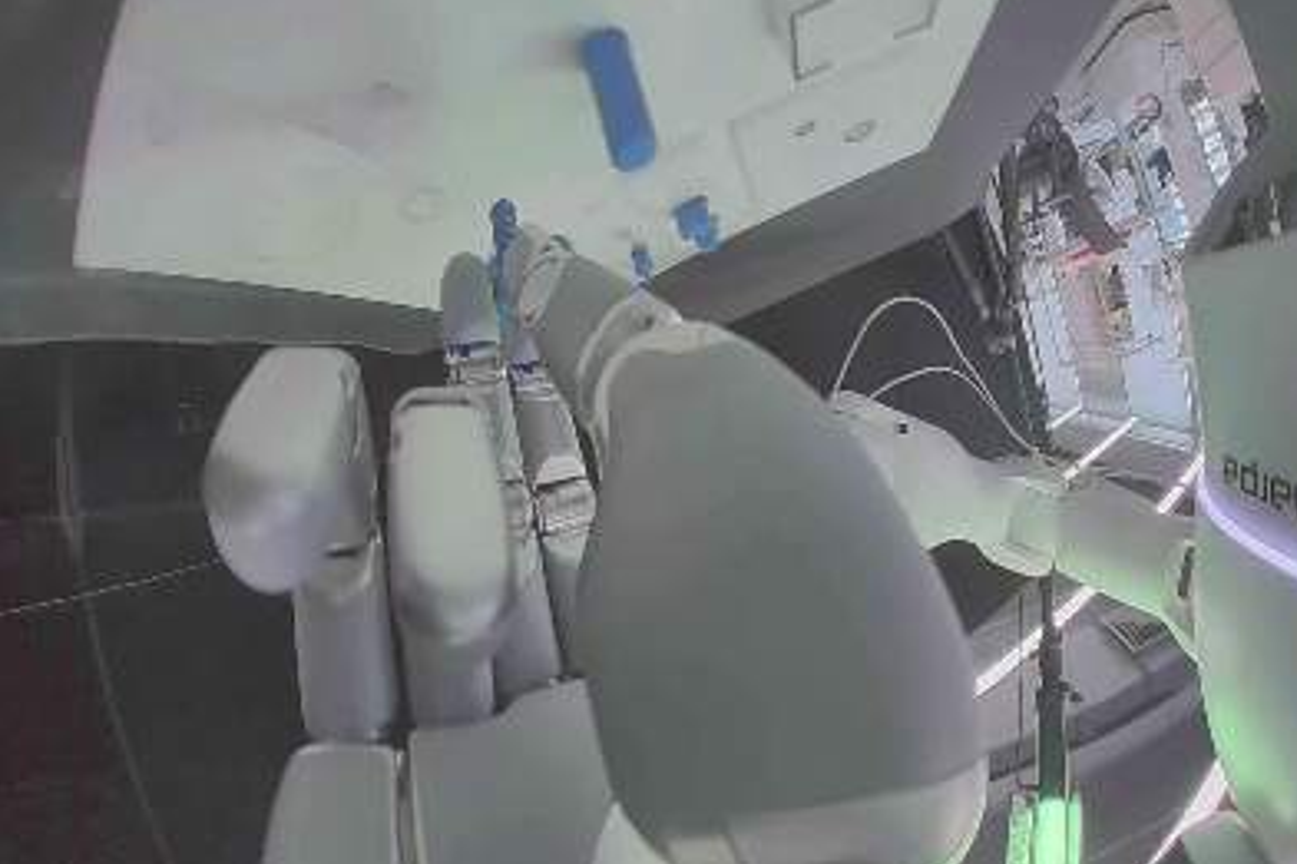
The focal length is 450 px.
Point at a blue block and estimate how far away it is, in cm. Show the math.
Pixel: (607, 61)
Endpoints: (599, 30), (639, 167)
Span in the image = √((639 - 599)² + (167 - 30)²) = 143 px
Physical span ≈ 4.3 cm
Distance from the camera = focal length × physical span / span in the image = 450 × 4.3 / 143 = 13.5 cm
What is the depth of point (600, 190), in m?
0.239
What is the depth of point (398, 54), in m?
0.106
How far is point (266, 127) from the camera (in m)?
0.110
